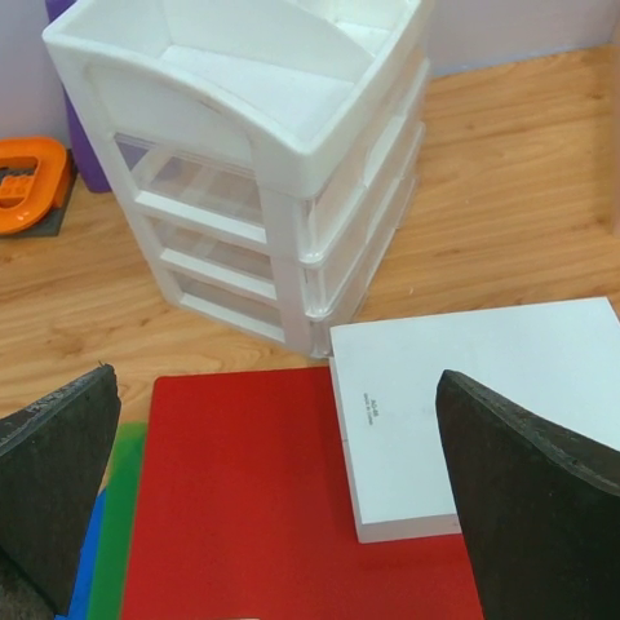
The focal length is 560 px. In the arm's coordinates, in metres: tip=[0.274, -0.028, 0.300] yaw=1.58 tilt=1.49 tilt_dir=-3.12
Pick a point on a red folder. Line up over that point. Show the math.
Red folder: pixel (246, 549)
Where the gripper would land: (324, 567)
Offset right in the picture ≈ -0.053 m
Offset up in the picture ≈ 0.012 m
Picture right, in the arm's axes = (cos(yaw), sin(yaw)) = (cos(1.58), sin(1.58)) = (-0.009, 1.000)
Picture up, in the arm's axes = (-sin(yaw), cos(yaw)) = (-1.000, -0.009)
Move = offset right · picture right + offset up · picture up = -0.053 · (-0.009, 1.000) + 0.012 · (-1.000, -0.009) = (-0.012, -0.053) m
Target = tip + move = (0.274, -0.028) + (-0.012, -0.053) = (0.262, -0.081) m
Length of the move = √((-0.012)² + (-0.053)²) = 0.054 m
Lined up before the move (within 0.02 m)? 0.054 ≥ 0.02, so no
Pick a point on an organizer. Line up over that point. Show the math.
Organizer: pixel (253, 70)
Where the gripper would land: (324, 567)
Offset right in the picture ≈ -0.026 m
Offset up in the picture ≈ 0.272 m
Picture right, in the arm's axes = (cos(yaw), sin(yaw)) = (cos(1.58), sin(1.58)) = (-0.009, 1.000)
Picture up, in the arm's axes = (-sin(yaw), cos(yaw)) = (-1.000, -0.009)
Move = offset right · picture right + offset up · picture up = -0.026 · (-0.009, 1.000) + 0.272 · (-1.000, -0.009) = (-0.272, -0.028) m
Target = tip + move = (0.274, -0.028) + (-0.272, -0.028) = (0.002, -0.056) m
Length of the move = √((-0.272)² + (-0.028)²) = 0.273 m
Lined up before the move (within 0.02 m)? 0.273 ≥ 0.02, so no
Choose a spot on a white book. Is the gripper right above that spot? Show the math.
White book: pixel (547, 351)
Where the gripper would land: (324, 567)
Offset right in the picture ≈ 0.170 m
Offset up in the picture ≈ 0.140 m
Picture right, in the arm's axes = (cos(yaw), sin(yaw)) = (cos(1.58), sin(1.58)) = (-0.009, 1.000)
Picture up, in the arm's axes = (-sin(yaw), cos(yaw)) = (-1.000, -0.009)
Move = offset right · picture right + offset up · picture up = 0.170 · (-0.009, 1.000) + 0.140 · (-1.000, -0.009) = (-0.142, 0.169) m
Target = tip + move = (0.274, -0.028) + (-0.142, 0.169) = (0.132, 0.141) m
Length of the move = √((-0.142)² + 0.169²) = 0.221 m
Lined up (within 0.02 m)? 0.221 ≥ 0.02, so no
